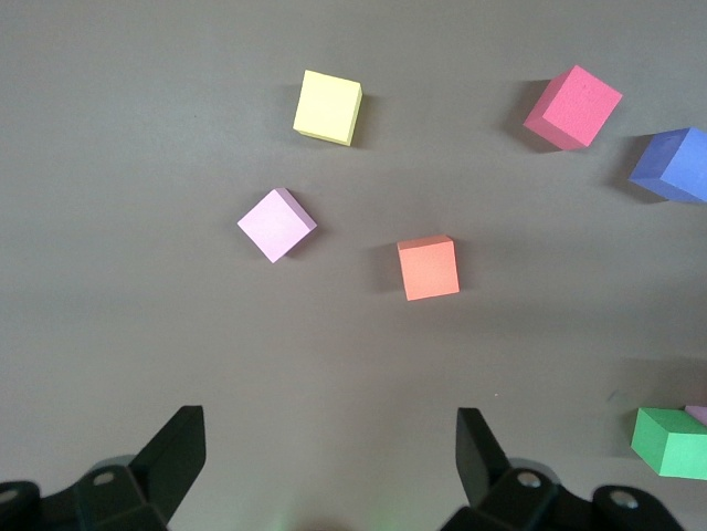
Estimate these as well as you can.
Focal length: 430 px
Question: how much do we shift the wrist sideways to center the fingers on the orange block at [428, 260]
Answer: Just about 0.090 meters right.

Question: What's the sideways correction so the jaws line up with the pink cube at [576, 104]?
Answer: 0.239 meters right, more or less.

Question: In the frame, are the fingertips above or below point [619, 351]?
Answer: In the frame, the fingertips are below point [619, 351].

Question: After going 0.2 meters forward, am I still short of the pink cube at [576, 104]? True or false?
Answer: true

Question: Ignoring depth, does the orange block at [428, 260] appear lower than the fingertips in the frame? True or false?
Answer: False.

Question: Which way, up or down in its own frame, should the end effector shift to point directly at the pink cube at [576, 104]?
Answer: Shift up.

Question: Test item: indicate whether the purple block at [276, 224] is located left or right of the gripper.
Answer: My answer: left.

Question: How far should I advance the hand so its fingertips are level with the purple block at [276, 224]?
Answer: 0.332 meters forward.

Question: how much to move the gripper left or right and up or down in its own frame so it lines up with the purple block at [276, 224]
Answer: You'd move 0.082 meters left and 0.086 meters up.

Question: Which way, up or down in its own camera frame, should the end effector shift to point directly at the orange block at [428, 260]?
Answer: Move up in the image.

